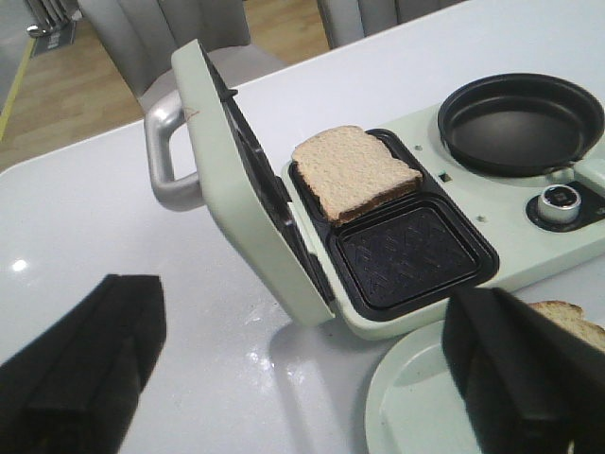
**the depth at point column 346, row 121?**
The depth is 693 mm.

**What depth would a depth sensor at the camera report for point column 14, row 361?**
Estimated at 75 mm.

**Compare the depth of point column 315, row 107 and point column 566, row 98. Which is farther?**
That would be point column 315, row 107.

**How far away does point column 406, row 30 sit from the point where this was shot?**
845 mm from the camera.

**How far apart, point to point, are point column 315, row 107 and point column 346, row 121?**
approx 71 mm

**Please tell me the depth of point column 164, row 89 as seen from the camera.**
Its depth is about 1505 mm.

**What's the camera depth reading for point column 482, row 69?**
716 mm from the camera.

